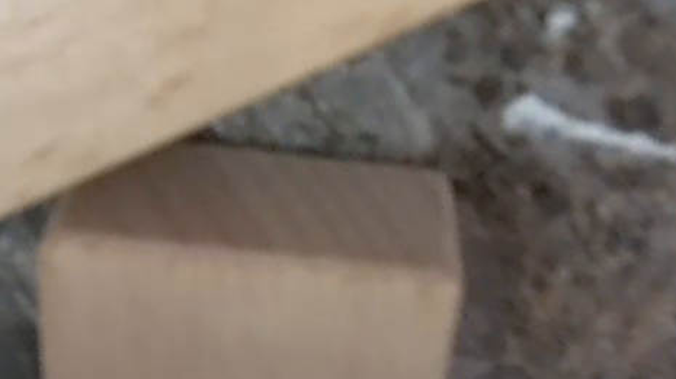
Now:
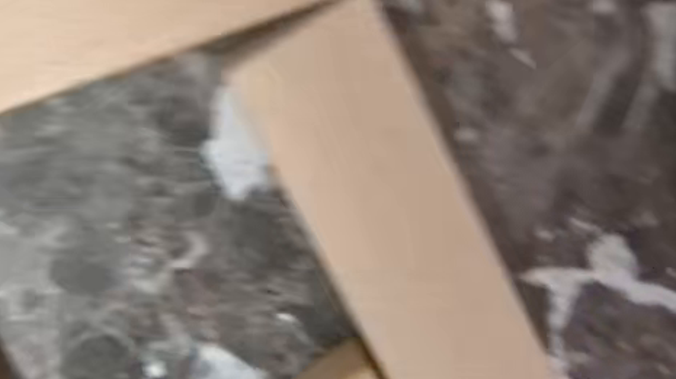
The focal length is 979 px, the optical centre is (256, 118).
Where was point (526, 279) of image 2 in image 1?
out of view
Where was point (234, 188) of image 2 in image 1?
out of view
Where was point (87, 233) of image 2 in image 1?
out of view
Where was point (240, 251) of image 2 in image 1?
out of view
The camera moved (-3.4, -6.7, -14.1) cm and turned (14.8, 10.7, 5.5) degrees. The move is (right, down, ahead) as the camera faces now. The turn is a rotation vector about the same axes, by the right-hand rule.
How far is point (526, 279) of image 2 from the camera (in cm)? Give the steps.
Match in image 1: out of view, so can't triangulate
Depth by eye ≈ 20.6 cm
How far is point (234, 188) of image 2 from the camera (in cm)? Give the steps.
Match in image 1: out of view, so can't triangulate
Depth by eye ≈ 19.4 cm
